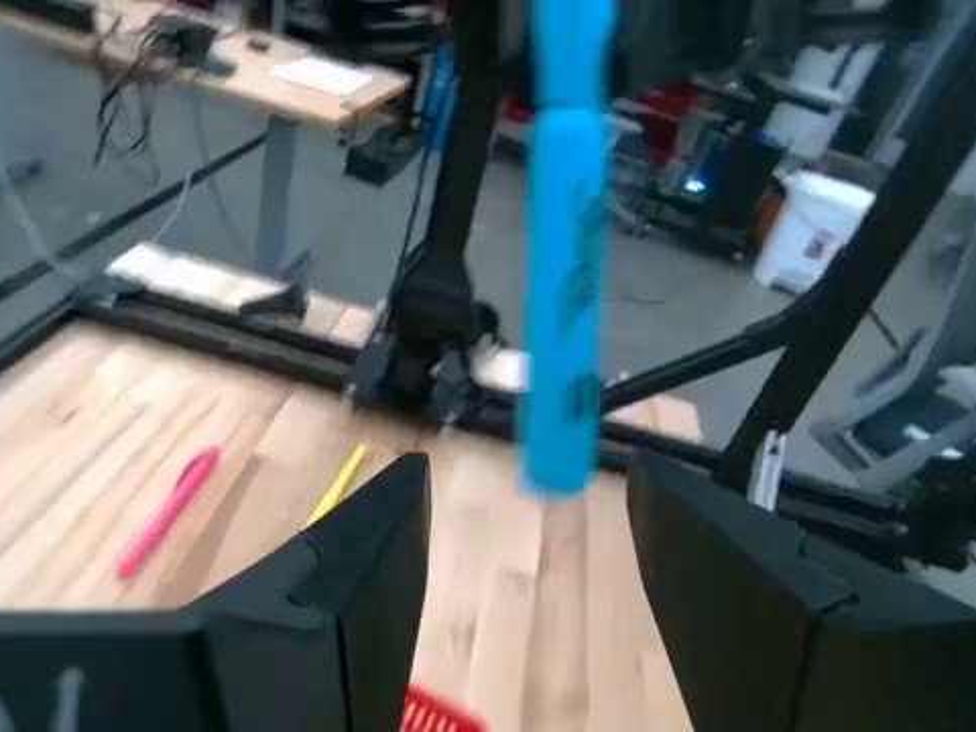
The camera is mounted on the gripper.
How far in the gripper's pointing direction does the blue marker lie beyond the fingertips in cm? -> 5.1 centimetres
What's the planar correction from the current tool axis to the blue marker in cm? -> right by 0.9 centimetres, then up by 3.2 centimetres
